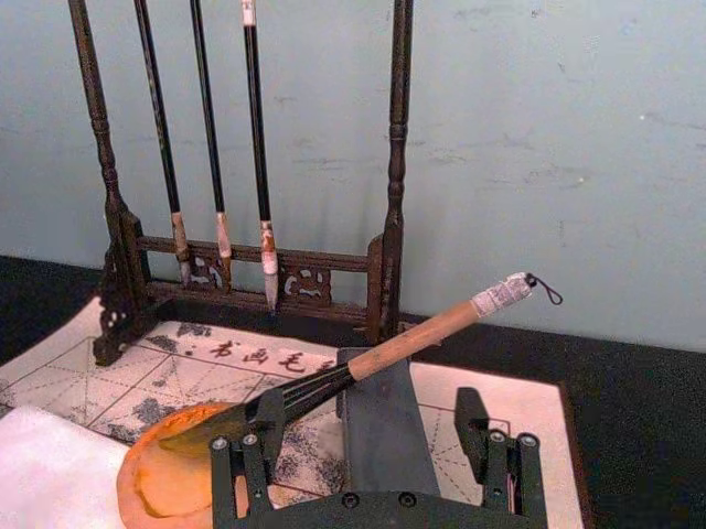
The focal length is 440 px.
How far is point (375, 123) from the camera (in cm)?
41.4
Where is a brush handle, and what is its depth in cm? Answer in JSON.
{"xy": [513, 289], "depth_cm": 23.5}
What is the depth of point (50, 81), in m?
0.511
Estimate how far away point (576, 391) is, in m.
0.351
